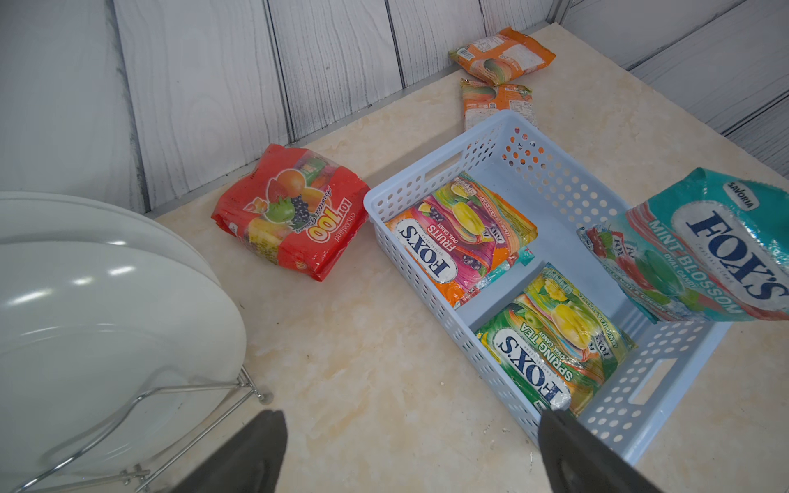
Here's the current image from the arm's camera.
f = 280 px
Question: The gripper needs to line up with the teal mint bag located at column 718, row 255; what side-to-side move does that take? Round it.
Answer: 23 centimeters right

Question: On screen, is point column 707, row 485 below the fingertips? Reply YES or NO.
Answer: YES

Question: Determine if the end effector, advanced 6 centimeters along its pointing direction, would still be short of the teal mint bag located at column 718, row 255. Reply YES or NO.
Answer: YES

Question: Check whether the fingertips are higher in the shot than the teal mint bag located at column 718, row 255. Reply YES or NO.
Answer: NO

